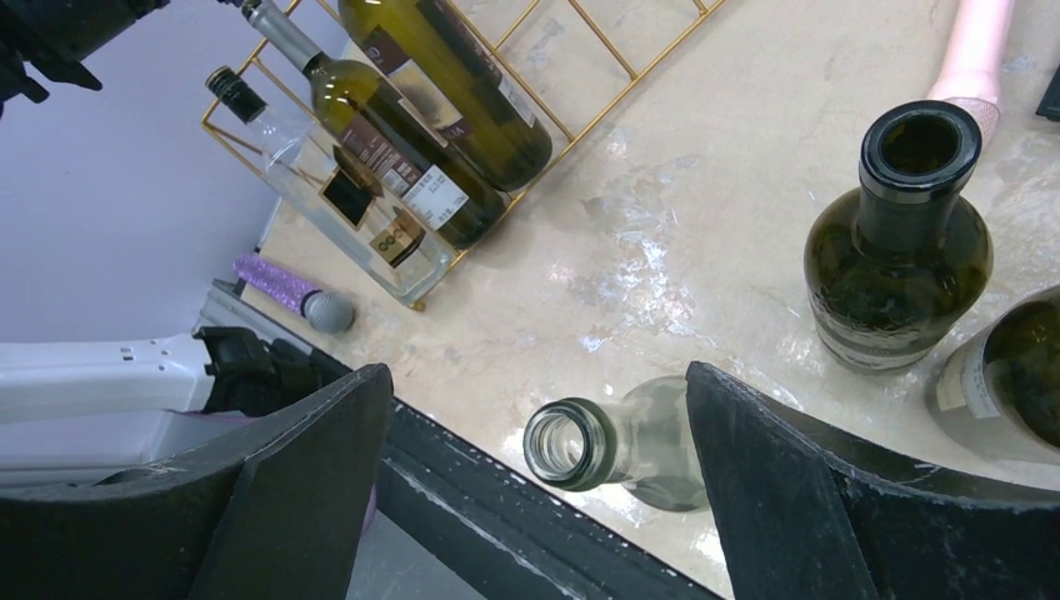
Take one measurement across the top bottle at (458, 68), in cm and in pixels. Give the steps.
Real size ≈ 7.3 cm
Edge pixels: (416, 108), (482, 47)
Size in pixels = √((482 − 416)² + (108 − 47)²) = 90 px
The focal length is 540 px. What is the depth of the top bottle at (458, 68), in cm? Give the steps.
Depth = focal length × real size ÷ size in pixels = 540 × 7.3 ÷ 90 = 43.8 cm
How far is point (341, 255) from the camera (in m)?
0.704
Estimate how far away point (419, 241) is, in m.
0.553
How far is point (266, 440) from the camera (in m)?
0.088
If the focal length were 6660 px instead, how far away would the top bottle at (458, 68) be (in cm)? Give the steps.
Depth = focal length × real size ÷ size in pixels = 6660 × 7.3 ÷ 90 = 540.2 cm
